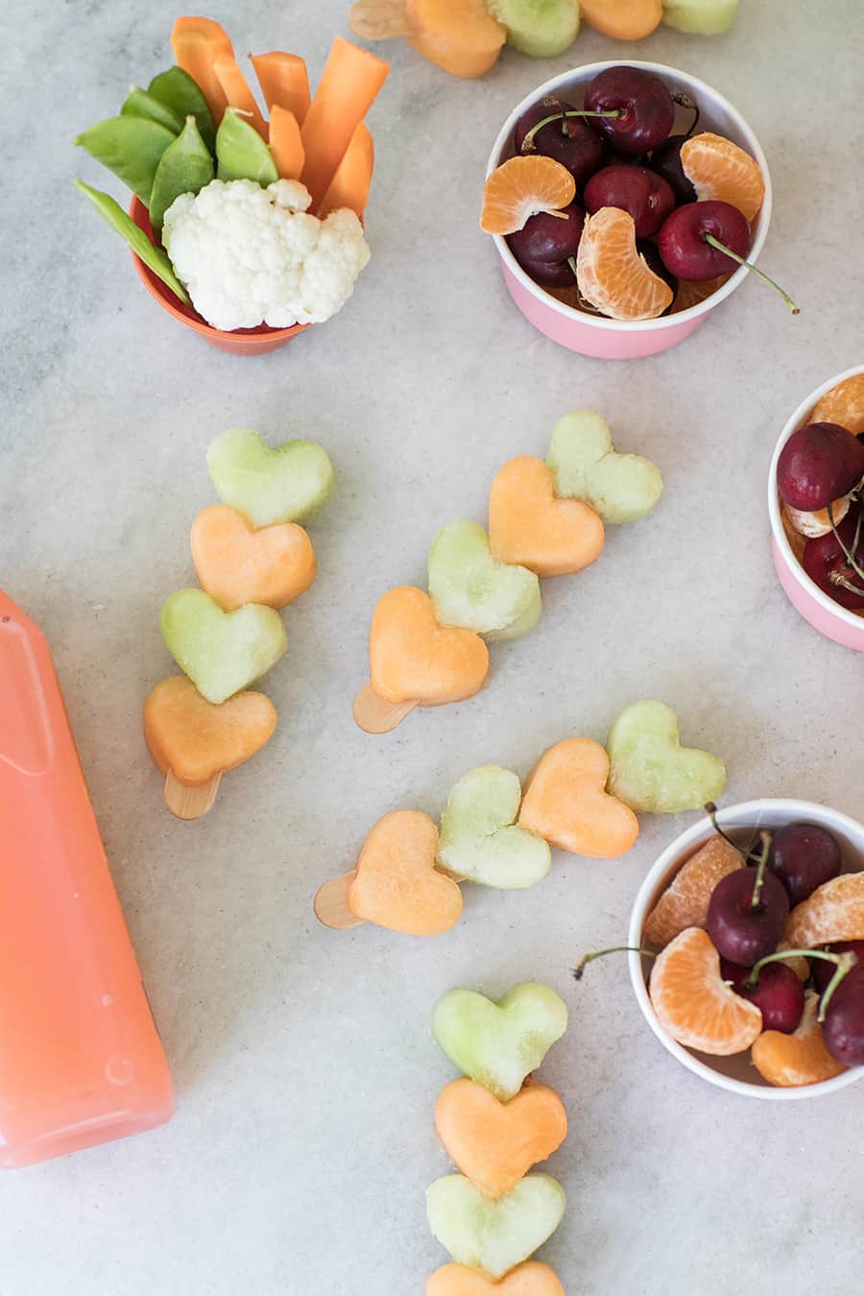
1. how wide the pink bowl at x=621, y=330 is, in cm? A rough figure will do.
9 centimetres
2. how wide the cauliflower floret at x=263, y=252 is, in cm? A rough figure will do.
6 centimetres
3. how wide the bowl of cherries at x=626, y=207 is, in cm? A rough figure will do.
9 centimetres
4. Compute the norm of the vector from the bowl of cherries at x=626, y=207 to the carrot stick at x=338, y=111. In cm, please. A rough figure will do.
10 centimetres
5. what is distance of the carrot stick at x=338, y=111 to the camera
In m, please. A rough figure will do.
0.60 metres
